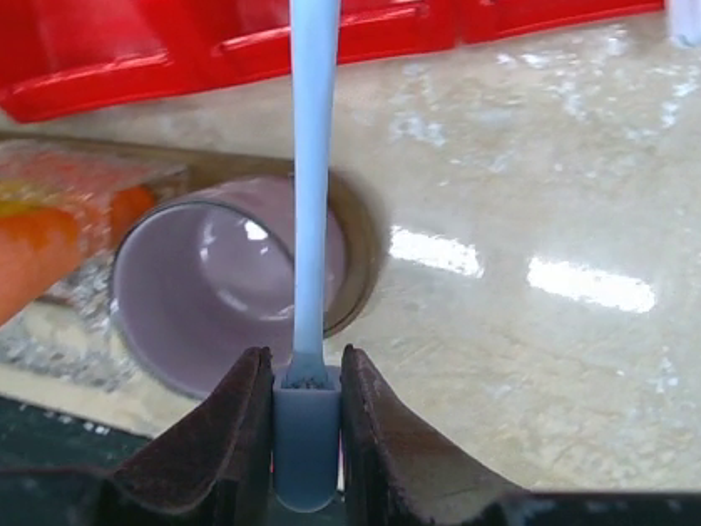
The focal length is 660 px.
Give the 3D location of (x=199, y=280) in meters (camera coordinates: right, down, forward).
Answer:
(-0.078, 0.009, 0.337)

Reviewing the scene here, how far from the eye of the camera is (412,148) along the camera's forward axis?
347 millimetres

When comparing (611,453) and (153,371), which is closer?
(153,371)

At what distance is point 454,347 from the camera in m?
0.372

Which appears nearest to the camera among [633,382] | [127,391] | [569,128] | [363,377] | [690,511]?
[690,511]

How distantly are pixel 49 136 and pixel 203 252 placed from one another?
132 millimetres

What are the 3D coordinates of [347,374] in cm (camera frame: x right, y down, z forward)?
(-0.1, 2.1, 12.3)

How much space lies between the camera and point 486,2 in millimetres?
277

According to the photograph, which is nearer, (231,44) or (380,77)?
(231,44)

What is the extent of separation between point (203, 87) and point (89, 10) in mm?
94

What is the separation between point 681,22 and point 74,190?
0.837 feet

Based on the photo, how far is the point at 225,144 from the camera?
1.204ft

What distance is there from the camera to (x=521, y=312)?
35.9cm

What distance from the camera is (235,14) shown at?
0.335 metres

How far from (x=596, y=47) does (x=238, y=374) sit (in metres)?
0.269

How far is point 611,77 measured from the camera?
0.320 metres

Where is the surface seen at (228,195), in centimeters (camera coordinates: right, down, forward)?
(-5.0, -2.7, 26.6)

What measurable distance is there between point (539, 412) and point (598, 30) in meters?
0.201

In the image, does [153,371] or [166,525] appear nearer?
[166,525]

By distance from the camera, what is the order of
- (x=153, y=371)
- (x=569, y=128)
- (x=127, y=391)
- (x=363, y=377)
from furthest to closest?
(x=127, y=391) → (x=569, y=128) → (x=153, y=371) → (x=363, y=377)

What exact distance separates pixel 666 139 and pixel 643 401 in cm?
13.8

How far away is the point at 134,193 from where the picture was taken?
0.972ft

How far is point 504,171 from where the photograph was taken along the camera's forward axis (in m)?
0.342
